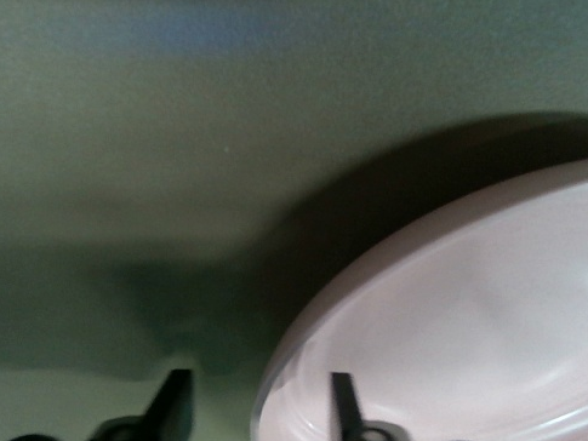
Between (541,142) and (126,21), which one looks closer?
(126,21)

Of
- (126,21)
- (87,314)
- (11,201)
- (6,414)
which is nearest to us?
(126,21)

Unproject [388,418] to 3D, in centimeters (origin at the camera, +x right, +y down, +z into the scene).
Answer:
(4.2, 8.8, 20.6)

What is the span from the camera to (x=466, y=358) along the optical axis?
18.8 centimetres

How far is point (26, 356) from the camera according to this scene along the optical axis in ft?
0.503

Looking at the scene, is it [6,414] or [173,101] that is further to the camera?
[6,414]

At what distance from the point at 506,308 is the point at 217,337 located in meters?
0.105

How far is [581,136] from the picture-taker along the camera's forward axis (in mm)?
133

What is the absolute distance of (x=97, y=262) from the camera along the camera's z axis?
0.133 m

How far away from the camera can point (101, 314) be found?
0.481 feet

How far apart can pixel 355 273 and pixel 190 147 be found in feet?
0.173

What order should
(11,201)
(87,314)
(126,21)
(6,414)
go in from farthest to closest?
1. (6,414)
2. (87,314)
3. (11,201)
4. (126,21)

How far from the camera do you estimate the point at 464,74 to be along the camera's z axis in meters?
0.114

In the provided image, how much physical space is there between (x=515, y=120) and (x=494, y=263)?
1.97 inches

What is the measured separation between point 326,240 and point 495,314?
7.7 centimetres

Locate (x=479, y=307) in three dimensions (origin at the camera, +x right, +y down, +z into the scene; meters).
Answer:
(0.067, 0.031, 0.168)

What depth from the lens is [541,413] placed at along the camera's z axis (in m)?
0.220

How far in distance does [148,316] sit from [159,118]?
71 mm

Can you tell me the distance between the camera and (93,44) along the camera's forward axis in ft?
0.315

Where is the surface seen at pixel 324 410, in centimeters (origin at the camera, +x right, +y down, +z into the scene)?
(1.2, 7.6, 18.6)

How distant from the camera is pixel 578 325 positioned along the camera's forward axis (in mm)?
186

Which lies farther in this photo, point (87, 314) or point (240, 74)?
point (87, 314)

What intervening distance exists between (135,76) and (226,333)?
0.307 feet
